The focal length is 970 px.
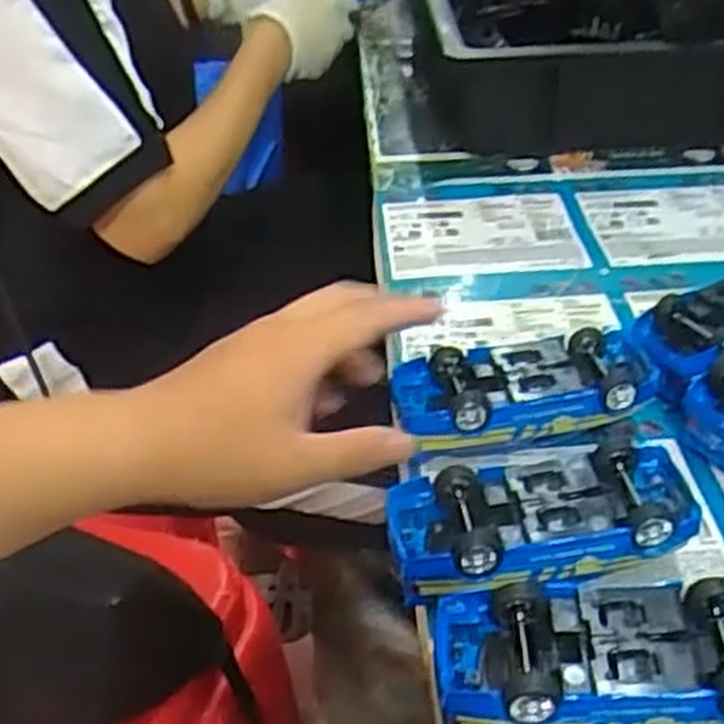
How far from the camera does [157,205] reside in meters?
0.76

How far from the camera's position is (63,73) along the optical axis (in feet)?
2.25

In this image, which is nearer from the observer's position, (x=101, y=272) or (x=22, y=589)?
(x=22, y=589)

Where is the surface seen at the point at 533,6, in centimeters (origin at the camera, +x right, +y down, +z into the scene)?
(18.6, -38.4, 102.6)

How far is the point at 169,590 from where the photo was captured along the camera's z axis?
2.034 ft

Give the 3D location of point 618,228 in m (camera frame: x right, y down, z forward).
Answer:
(0.199, -0.103, 0.735)

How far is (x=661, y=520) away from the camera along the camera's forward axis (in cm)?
40.4

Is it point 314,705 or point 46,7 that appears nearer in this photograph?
point 46,7

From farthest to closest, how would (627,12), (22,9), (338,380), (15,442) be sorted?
(627,12) → (22,9) → (338,380) → (15,442)

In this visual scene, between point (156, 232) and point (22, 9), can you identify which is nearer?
point (22, 9)

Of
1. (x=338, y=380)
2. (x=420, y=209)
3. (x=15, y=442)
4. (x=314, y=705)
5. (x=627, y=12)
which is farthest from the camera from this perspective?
(x=314, y=705)

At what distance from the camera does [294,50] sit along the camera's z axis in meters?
0.97

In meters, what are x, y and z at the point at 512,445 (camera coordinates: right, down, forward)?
(0.077, 0.043, 0.493)

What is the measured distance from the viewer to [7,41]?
67.2 centimetres

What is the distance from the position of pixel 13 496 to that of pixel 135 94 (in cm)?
41.2

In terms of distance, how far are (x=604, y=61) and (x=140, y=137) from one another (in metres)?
0.39

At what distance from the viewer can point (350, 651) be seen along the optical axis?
1195mm

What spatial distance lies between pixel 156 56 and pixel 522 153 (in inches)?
22.40

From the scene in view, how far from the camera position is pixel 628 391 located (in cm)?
48.4

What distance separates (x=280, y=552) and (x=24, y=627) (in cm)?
58.4

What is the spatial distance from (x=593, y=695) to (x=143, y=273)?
54.5 centimetres

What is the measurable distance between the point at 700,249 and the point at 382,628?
0.67 meters

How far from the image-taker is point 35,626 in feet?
1.96
